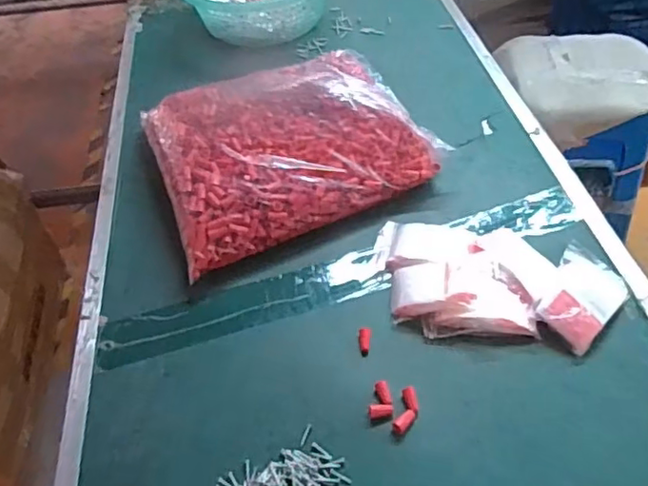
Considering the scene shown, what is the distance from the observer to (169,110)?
80.4 centimetres

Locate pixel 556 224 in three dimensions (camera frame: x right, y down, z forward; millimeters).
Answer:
(267, -22, 681)

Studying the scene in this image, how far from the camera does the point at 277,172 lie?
707 mm

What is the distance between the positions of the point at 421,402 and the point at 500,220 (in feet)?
0.813

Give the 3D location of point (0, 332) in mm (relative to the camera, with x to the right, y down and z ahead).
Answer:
(-632, 172, 1188)

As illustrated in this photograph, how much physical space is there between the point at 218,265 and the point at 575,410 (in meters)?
0.389

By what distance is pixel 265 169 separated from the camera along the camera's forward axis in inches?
27.85

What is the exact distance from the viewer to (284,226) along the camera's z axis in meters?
0.692

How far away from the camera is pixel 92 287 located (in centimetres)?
69.0

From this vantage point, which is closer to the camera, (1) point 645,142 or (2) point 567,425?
(2) point 567,425

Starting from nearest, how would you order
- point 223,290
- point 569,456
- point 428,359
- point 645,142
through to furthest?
point 569,456 < point 428,359 < point 223,290 < point 645,142

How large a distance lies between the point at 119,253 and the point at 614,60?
110.1 centimetres

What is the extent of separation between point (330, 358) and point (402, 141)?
307 millimetres

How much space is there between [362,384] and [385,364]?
0.104 feet

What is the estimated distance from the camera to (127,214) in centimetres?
76.7

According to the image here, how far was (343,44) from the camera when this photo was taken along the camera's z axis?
0.996 metres

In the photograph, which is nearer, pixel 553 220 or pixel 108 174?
pixel 553 220

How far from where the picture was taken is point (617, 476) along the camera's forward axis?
20.28 inches

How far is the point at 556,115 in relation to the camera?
1170 millimetres

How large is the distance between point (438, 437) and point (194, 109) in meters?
0.511

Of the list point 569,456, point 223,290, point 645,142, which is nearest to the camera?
point 569,456

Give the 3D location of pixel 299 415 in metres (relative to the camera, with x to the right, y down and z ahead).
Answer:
(-0.023, 0.158, 0.570)

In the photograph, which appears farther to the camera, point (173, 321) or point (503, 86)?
point (503, 86)
